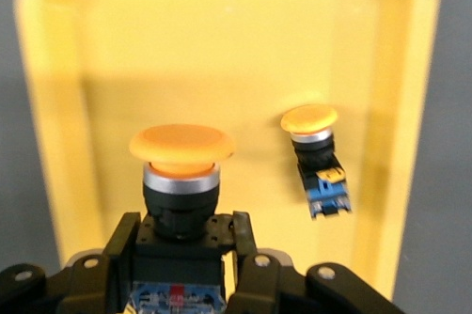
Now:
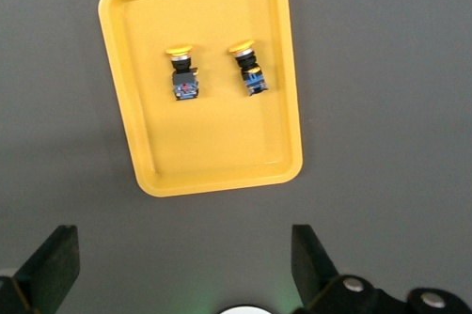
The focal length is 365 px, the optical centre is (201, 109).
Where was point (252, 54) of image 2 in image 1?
[330, 140]
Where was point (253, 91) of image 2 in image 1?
[320, 210]
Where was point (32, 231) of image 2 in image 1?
out of view
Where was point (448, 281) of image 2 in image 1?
out of view
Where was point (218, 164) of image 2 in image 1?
hidden
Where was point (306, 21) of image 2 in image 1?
[446, 82]
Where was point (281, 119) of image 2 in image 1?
[354, 252]
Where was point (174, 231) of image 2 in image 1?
out of view
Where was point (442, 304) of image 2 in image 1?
on the gripper
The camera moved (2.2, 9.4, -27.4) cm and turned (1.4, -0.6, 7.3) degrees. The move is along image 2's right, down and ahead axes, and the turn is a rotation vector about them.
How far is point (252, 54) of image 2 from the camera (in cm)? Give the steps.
In image 1: (330, 140)
Lens distortion: small
Corrected for the turn = (330, 140) rotated by (-1.4, 0.6, -7.3) degrees = (338, 132)
Disparity in x = 338 − 252 = 86 px
Pixels from centre = 338 − 201 = 137 px
Depth = (focal length × move right − pixels from centre × move ahead) ÷ disparity = (365 × 2.2 − 137 × (-27.4)) ÷ 86 = (803 − (-3753.8)) ÷ 86 = 4556.8 ÷ 86 = 53.0 cm
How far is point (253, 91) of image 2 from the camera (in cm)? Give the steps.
In image 1: (320, 210)
Lens distortion: small
Corrected for the turn = (320, 210) rotated by (-1.4, 0.6, -7.3) degrees = (338, 204)
Disparity in y = 204 − 91 = 113 px
Pixels from centre = 204 − 109 = 95 px
Depth = (focal length × move down − pixels from centre × move ahead) ÷ disparity = (365 × 9.4 − 95 × (-27.4)) ÷ 113 = (3431 − (-2603)) ÷ 113 = 6034 ÷ 113 = 53.4 cm
